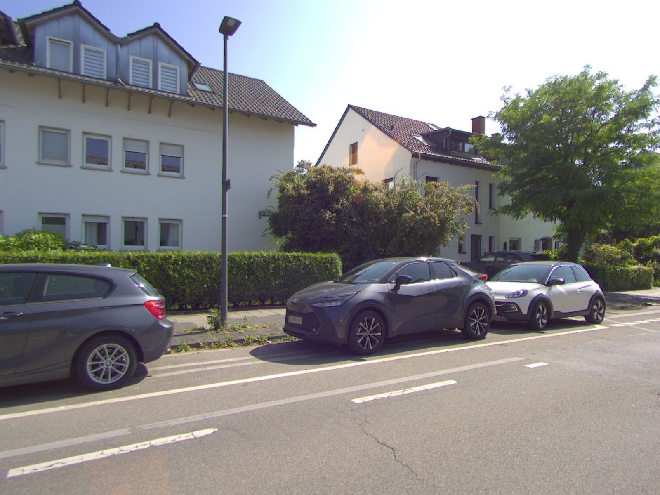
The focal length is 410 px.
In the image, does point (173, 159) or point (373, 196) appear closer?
point (373, 196)

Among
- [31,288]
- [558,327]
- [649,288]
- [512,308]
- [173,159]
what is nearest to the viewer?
[31,288]

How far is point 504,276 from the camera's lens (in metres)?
9.47

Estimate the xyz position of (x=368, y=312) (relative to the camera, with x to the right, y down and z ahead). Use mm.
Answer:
(614, 1005, 6549)

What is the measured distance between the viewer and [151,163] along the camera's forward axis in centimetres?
1482

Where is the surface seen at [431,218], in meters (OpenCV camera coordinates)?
(3.33, -0.93, 13.53)

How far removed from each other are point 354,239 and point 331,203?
6.05 meters

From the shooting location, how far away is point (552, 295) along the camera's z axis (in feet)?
31.2

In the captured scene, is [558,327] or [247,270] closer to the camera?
[558,327]

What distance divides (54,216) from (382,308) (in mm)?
12361

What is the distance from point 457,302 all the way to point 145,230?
1169 cm

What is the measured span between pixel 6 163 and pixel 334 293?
41.1 feet

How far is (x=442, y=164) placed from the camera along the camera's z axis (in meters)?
22.5

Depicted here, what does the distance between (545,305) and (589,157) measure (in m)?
12.1

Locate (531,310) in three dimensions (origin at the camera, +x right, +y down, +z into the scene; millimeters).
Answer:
(4415, 1328, 9025)

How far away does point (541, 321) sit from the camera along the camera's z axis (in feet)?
29.1

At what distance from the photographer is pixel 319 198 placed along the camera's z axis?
14.4m

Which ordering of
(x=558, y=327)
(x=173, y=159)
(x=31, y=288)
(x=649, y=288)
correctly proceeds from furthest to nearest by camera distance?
(x=649, y=288), (x=173, y=159), (x=558, y=327), (x=31, y=288)

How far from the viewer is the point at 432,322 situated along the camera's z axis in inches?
333

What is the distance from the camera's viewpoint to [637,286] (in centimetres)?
1914

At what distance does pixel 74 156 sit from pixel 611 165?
21297 mm

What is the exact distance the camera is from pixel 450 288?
25.0ft
